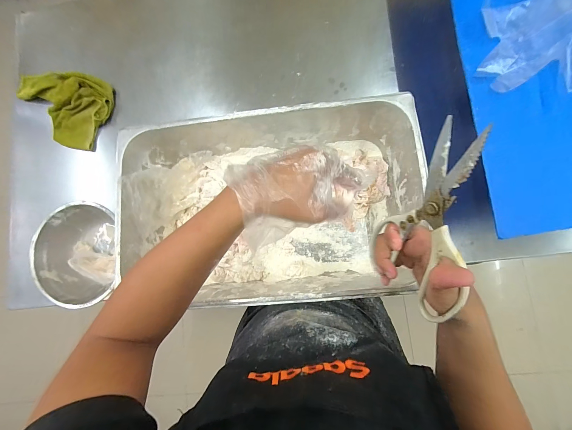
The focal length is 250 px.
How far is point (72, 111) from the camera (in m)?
0.605
